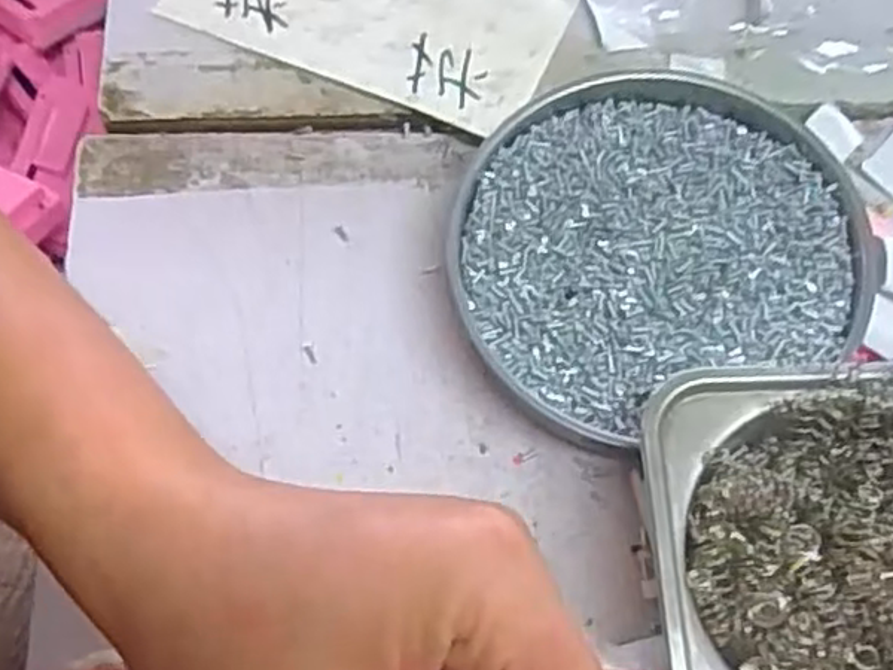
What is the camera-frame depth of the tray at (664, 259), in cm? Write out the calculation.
Edge pixels: (447, 259), (882, 259)
Actual size across the line of sight ≈ 14.8 cm
Size in pixels = 882 − 447 = 435 px
Focal length ≈ 930 px
Distance = focal length × actual size ÷ size in pixels = 930 × 14.8 ÷ 435 = 31.6 cm
